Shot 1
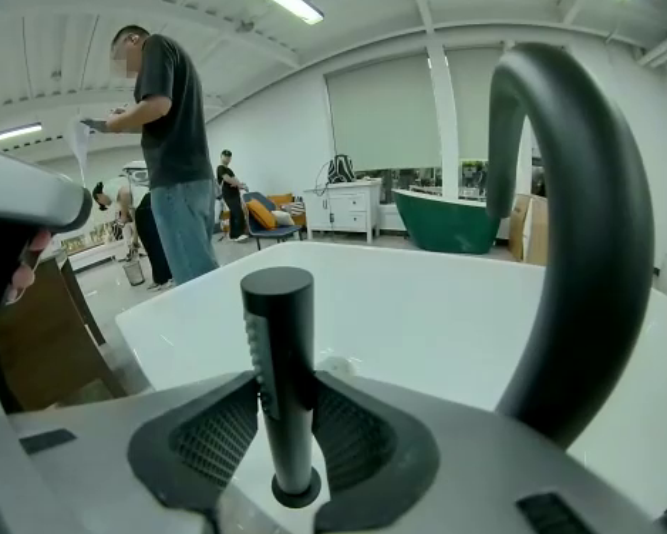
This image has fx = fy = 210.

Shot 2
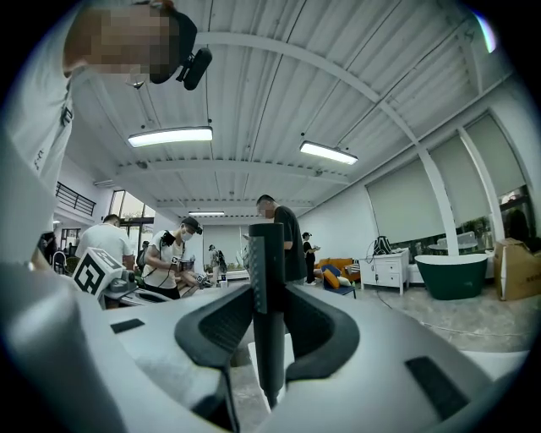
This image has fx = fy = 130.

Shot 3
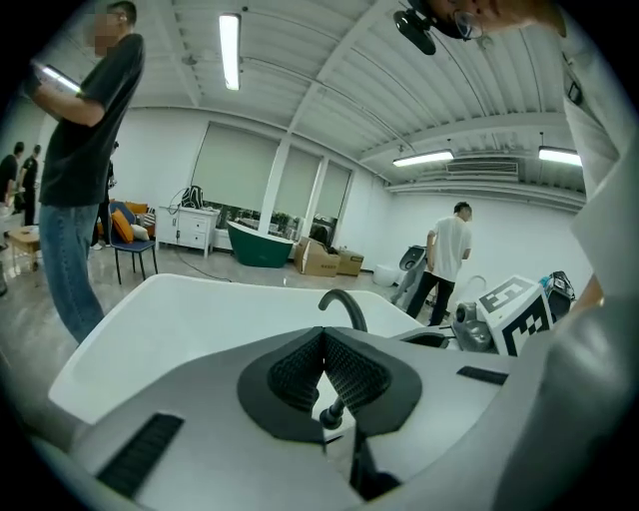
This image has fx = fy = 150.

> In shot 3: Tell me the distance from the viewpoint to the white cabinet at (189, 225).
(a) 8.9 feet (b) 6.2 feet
(b) 6.2 feet
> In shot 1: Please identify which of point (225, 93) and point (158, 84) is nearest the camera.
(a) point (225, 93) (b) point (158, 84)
(b) point (158, 84)
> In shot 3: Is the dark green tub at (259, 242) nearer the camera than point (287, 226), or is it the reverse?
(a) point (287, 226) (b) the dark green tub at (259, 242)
(b) the dark green tub at (259, 242)
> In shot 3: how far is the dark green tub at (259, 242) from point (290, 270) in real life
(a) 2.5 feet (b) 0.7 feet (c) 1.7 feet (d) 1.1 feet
(a) 2.5 feet
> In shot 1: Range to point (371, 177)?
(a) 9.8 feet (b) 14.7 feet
(a) 9.8 feet
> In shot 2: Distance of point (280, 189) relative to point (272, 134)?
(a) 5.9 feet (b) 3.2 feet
(a) 5.9 feet
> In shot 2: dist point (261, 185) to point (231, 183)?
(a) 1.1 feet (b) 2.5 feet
(b) 2.5 feet
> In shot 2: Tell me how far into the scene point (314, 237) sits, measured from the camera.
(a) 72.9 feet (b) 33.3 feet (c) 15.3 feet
(c) 15.3 feet
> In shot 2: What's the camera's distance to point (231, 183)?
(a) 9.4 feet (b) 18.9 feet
(a) 9.4 feet
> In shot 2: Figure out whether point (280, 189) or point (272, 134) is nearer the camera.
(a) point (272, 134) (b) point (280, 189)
(a) point (272, 134)
